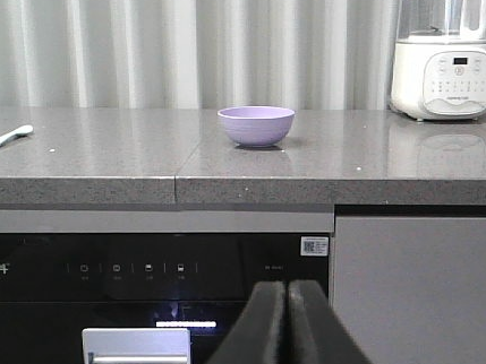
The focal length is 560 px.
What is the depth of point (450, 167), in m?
0.83
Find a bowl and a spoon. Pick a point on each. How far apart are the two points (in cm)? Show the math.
Bowl: at (249, 126), depth ≈ 91.0 cm
Spoon: at (25, 129), depth ≈ 104.2 cm
Difference in the image plane ≈ 42.0 cm
Depth difference = 104.2 - 91.0 = 13.2 cm
Distance = √(difference in the image plane² + depth difference²) = √(42.0² + 13.2²) = 44.0 cm
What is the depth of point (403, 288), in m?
0.84
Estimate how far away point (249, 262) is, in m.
0.83
